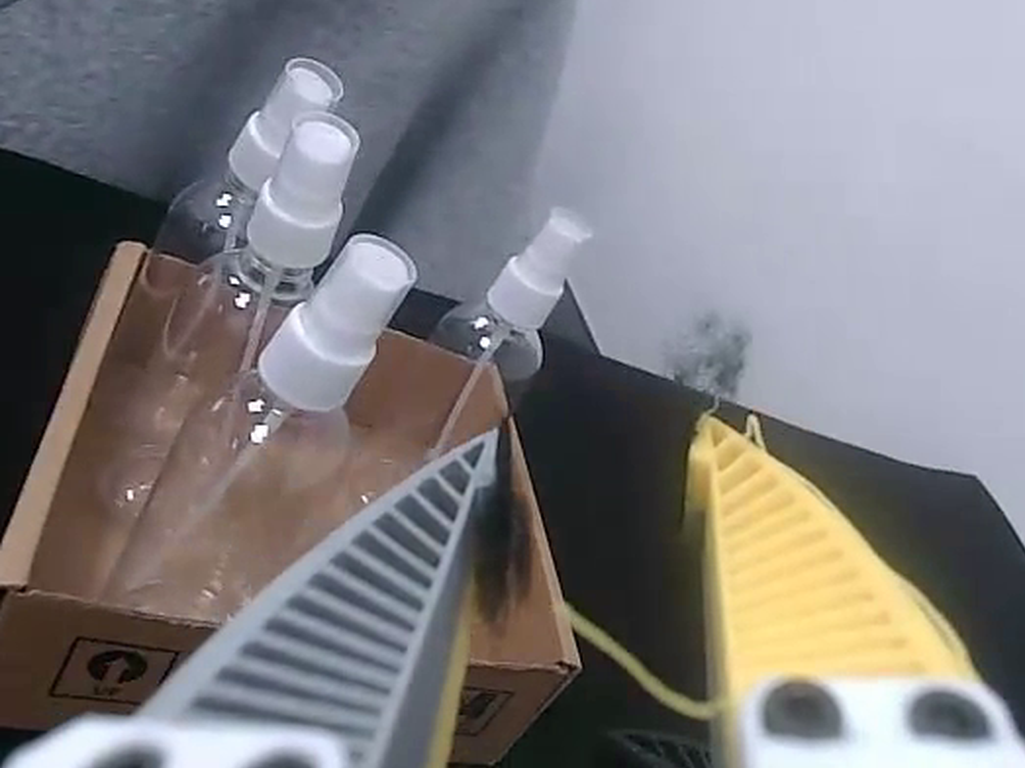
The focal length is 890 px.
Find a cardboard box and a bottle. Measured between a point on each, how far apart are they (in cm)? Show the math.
Cardboard box: pixel (75, 655), depth ≈ 21.2 cm
Bottle: pixel (259, 459), depth ≈ 22.7 cm
Difference in the image plane ≈ 5.8 cm
Depth difference = 22.7 − 21.2 = 1.5 cm
Total distance = √(difference in the image plane² + depth difference²) = √(5.8² + 1.5²) = 6.0 cm
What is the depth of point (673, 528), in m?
0.457
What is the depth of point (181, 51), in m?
0.448
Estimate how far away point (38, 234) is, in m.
0.370
